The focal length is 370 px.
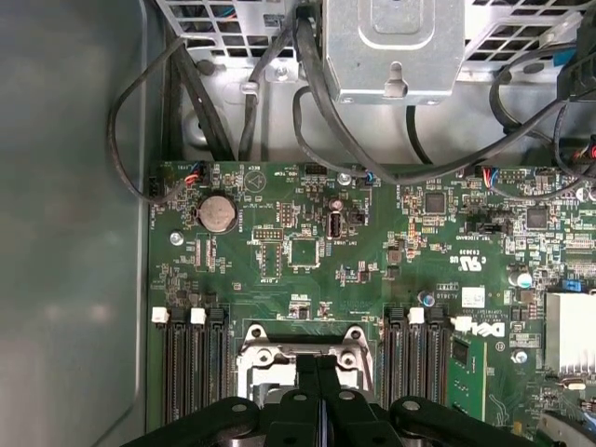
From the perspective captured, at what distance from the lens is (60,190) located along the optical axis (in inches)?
5.35

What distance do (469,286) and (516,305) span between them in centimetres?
2.9

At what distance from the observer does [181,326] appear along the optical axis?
0.641 feet

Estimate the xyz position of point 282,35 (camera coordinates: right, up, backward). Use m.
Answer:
(-0.007, 0.096, -0.185)

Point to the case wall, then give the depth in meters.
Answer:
(70,233), 0.143 meters

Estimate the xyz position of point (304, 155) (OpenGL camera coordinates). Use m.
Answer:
(0.005, 0.043, -0.223)

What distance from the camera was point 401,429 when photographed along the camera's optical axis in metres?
0.103

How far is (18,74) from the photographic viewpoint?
11.4cm

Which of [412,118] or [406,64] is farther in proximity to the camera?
[412,118]

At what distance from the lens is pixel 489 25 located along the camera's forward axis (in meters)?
0.179

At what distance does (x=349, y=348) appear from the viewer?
20.3 centimetres

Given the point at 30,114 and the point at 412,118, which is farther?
the point at 412,118

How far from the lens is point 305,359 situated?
0.487 ft

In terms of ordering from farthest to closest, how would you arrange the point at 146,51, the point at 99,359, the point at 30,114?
the point at 146,51 → the point at 99,359 → the point at 30,114

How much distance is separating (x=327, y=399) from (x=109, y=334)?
4.54 inches

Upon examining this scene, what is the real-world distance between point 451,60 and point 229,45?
12.5 cm

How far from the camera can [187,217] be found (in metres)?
0.210

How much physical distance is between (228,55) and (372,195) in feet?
0.382
